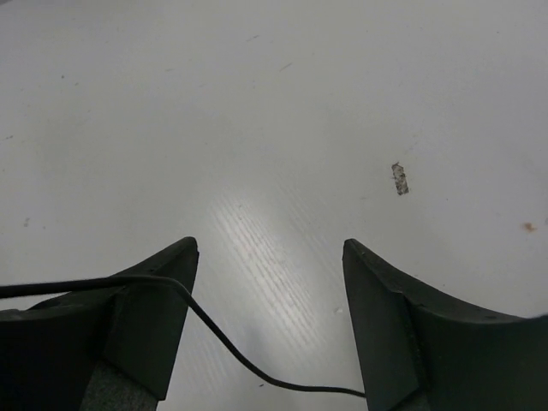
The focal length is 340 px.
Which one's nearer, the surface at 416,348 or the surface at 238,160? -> the surface at 416,348
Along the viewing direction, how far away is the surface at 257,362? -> approx. 23.1 cm
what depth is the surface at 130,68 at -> approx. 38.6 cm
